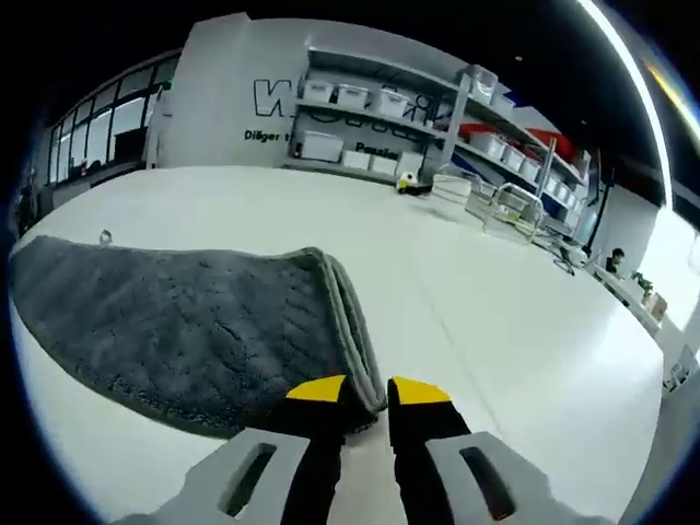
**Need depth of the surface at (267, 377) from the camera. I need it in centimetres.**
Roughly 10.9 centimetres.

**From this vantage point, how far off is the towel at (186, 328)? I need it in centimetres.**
11.5 centimetres, roughly.

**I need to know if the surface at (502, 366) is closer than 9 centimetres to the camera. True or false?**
False.

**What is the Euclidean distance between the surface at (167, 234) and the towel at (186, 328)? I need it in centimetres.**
21.8 centimetres

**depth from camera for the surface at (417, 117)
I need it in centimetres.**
About 227.2 centimetres.

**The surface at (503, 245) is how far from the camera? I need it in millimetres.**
About 578 millimetres from the camera.

